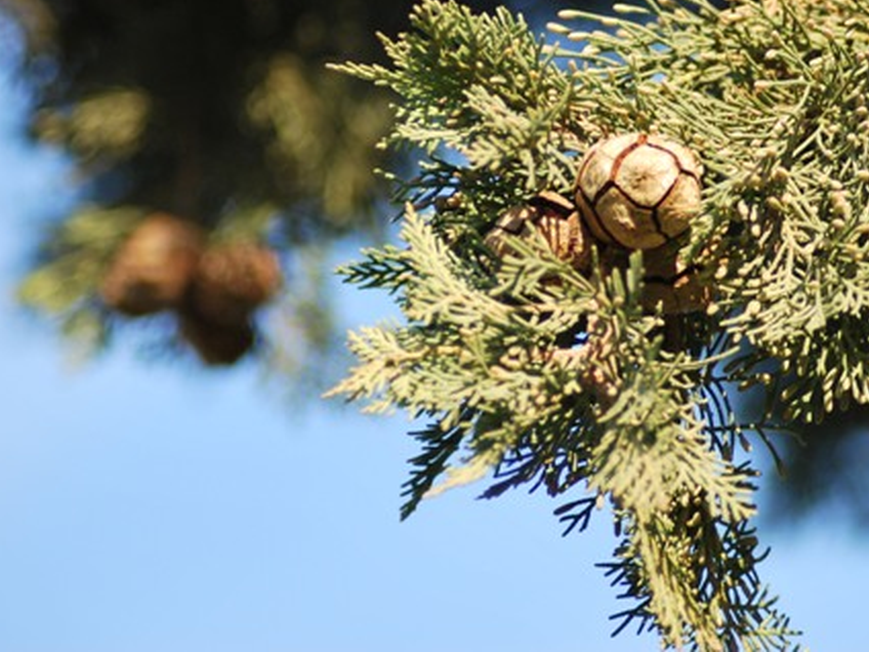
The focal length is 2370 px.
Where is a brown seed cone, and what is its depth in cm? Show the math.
Position in the image: (638, 189)
Edges: (574, 195), (699, 185)
Size in the image = sqrt((699 - 574)^2 + (195 - 185)^2) = 125 px
True size: about 2.8 cm
Distance = focal length * true size / size in the image = 2370 * 2.8 / 125 = 53.1 cm
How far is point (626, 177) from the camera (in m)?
0.524
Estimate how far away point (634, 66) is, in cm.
55.4
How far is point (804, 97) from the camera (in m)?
0.548
